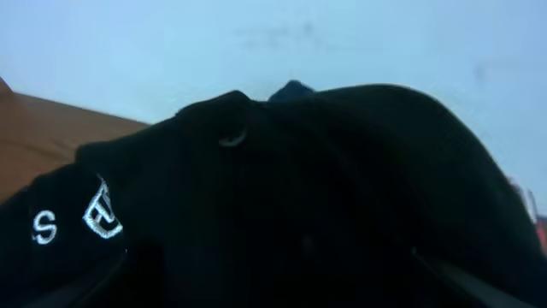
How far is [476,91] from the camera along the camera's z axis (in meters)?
0.196

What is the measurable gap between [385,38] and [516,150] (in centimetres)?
14.2

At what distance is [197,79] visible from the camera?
0.269 meters

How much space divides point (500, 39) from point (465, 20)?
0.99 inches

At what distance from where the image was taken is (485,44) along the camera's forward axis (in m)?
0.174

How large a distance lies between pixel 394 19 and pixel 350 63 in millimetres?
42

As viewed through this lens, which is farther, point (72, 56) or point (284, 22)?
point (72, 56)

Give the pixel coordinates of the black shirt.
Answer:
(325,189)

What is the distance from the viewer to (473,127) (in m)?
0.216

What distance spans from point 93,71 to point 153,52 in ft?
0.326

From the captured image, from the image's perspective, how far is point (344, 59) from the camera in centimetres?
20.9

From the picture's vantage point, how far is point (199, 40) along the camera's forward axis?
23.6 centimetres

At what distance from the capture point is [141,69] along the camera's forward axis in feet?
0.927

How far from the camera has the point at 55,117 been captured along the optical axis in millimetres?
356

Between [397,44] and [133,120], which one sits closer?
[397,44]

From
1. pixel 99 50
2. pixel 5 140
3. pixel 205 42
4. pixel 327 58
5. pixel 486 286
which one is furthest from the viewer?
pixel 5 140

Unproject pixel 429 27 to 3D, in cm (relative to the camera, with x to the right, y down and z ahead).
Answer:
(9.9, -8.1, 17.6)

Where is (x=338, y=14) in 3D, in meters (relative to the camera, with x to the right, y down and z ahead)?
(0.043, -0.095, 0.188)
